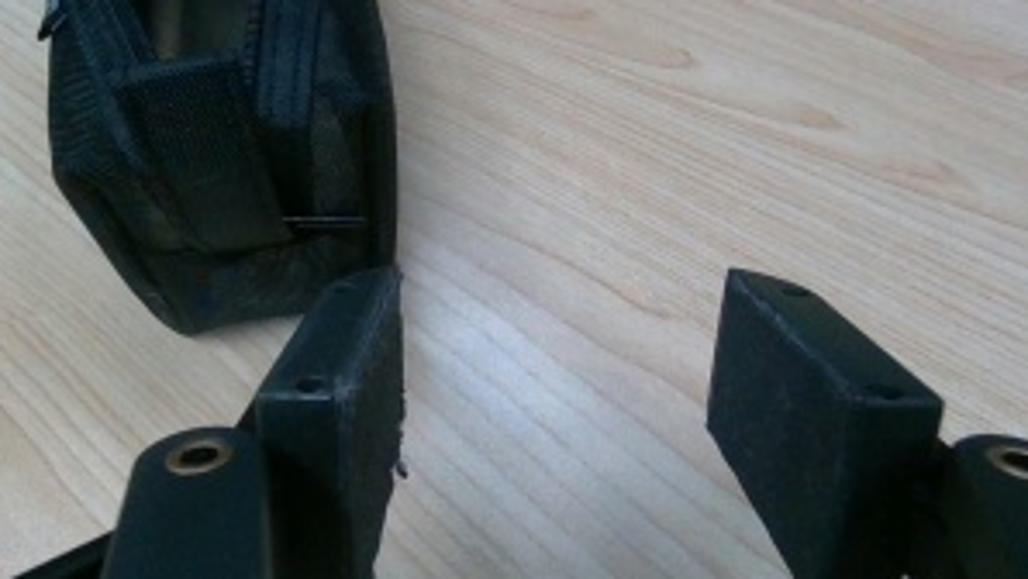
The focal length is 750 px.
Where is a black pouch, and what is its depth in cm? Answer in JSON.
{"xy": [219, 63], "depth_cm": 11.1}
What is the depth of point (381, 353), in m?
0.087
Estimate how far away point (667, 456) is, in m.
0.160
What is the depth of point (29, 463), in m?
0.162
